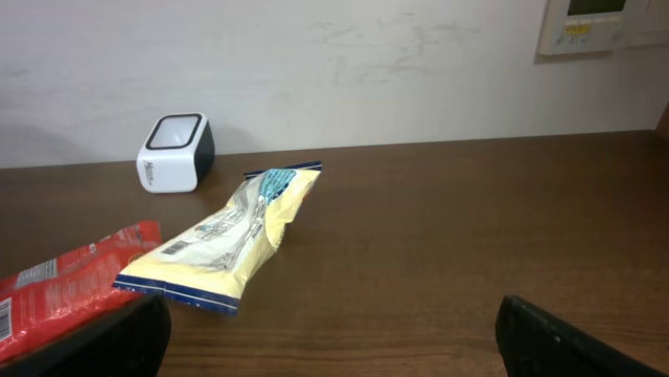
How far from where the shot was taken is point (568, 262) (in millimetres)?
340

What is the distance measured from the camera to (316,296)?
323 mm

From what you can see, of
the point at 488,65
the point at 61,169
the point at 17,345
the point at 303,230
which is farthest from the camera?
the point at 61,169

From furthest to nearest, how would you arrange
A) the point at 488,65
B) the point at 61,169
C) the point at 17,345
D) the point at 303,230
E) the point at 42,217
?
the point at 61,169 → the point at 488,65 → the point at 42,217 → the point at 303,230 → the point at 17,345

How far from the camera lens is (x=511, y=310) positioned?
88mm

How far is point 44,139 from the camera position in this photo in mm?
636

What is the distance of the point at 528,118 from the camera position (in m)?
0.613

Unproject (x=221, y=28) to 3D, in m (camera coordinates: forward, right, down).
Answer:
(0.540, -0.177, -0.253)

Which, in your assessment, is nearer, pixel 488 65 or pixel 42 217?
pixel 42 217

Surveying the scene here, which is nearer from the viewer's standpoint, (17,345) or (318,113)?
(17,345)

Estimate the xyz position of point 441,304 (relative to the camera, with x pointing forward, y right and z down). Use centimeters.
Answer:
(30.6, 10.0, 10.6)

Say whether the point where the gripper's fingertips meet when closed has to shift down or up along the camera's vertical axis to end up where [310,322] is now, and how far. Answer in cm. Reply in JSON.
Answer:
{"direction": "down", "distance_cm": 8.4}

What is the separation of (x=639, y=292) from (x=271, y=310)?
1.092 ft

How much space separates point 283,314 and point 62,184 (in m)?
0.515

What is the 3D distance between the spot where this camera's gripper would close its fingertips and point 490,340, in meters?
0.235

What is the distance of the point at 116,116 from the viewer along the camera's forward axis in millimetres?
613

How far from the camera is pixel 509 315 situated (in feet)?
0.291

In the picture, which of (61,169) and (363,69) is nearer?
(363,69)

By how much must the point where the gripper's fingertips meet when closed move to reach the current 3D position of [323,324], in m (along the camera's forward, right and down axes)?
(0.201, -0.007, 0.085)

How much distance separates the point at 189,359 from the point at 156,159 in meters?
0.321

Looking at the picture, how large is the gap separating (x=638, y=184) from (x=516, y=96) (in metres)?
0.226

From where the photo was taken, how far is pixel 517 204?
17.11 inches

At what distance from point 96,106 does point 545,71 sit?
0.786 m

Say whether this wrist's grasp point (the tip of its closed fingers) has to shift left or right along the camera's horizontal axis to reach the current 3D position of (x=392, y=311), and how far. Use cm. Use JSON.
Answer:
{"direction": "right", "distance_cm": 5.5}

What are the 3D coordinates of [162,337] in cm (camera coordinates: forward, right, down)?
(9.2, -4.6, 4.1)

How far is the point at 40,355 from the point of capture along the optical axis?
60mm

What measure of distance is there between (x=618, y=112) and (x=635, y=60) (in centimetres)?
9.0
